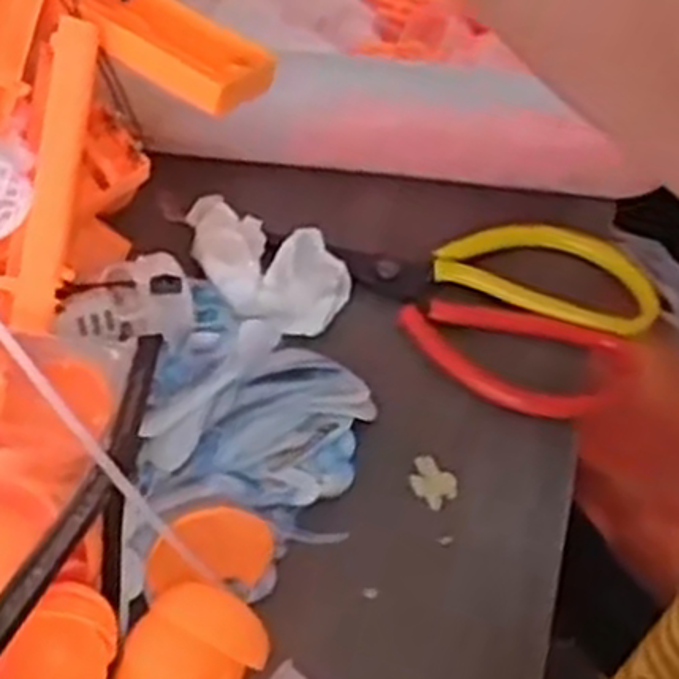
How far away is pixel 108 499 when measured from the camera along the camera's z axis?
1.254ft

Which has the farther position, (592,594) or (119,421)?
(592,594)

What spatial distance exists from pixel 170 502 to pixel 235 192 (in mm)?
151

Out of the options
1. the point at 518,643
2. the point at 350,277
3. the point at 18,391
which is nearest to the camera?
the point at 18,391

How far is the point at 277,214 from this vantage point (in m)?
0.506

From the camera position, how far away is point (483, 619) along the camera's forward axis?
16.70 inches

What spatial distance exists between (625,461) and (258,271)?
0.311 metres

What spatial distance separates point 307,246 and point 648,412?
0.300 m

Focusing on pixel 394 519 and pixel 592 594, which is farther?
pixel 592 594

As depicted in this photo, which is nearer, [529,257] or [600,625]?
[529,257]

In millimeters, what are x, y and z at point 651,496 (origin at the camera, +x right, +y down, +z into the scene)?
(175, 89, 697)

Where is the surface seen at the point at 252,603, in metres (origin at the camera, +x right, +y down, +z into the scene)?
(-0.030, 0.090, 0.404)

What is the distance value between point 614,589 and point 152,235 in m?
0.366

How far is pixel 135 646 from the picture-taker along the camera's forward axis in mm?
370

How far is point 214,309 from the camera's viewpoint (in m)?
0.468

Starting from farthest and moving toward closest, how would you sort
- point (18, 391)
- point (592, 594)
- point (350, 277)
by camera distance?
point (592, 594) > point (350, 277) > point (18, 391)

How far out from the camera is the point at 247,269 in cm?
46.7

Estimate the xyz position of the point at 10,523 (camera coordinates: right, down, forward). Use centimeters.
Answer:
(-10.0, 5.6, 35.1)

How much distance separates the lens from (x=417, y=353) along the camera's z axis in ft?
1.579

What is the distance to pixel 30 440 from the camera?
14.80 inches

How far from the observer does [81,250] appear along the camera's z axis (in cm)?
45.9

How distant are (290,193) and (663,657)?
0.907ft

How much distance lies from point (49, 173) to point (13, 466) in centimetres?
10.6
